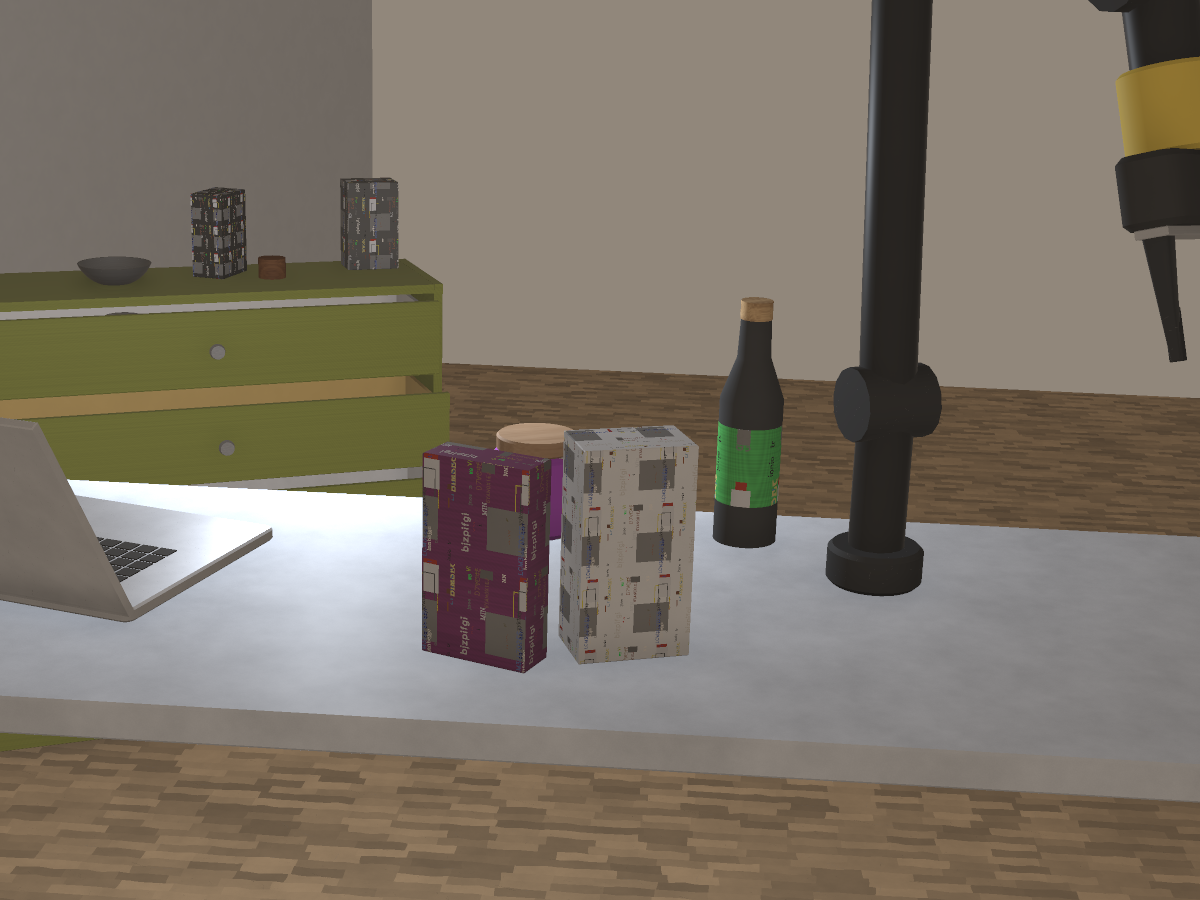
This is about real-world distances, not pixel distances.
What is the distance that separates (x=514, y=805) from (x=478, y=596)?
1772mm

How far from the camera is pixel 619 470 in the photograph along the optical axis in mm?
1400

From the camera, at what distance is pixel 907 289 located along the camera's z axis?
1.553 m

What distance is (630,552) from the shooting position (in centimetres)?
142.2

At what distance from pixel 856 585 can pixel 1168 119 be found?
0.562 metres

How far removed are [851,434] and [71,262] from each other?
4086 millimetres

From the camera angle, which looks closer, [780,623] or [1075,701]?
[1075,701]

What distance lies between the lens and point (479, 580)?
1414 mm

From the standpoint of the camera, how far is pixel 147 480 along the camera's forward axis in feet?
10.383

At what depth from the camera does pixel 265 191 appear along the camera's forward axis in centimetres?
609.7

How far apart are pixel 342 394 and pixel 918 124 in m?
2.151

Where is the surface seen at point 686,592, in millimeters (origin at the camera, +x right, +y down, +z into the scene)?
(68, 113, 1446)

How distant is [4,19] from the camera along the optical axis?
4863 millimetres

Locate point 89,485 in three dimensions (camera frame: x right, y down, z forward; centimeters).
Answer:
(-51.3, 3.6, 183.8)

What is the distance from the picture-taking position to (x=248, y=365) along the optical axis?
324.6 centimetres

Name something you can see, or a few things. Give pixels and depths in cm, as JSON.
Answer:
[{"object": "bottle", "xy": [749, 436], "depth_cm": 168.7}]

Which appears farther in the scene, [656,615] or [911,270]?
[911,270]

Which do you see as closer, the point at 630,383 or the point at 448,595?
the point at 448,595
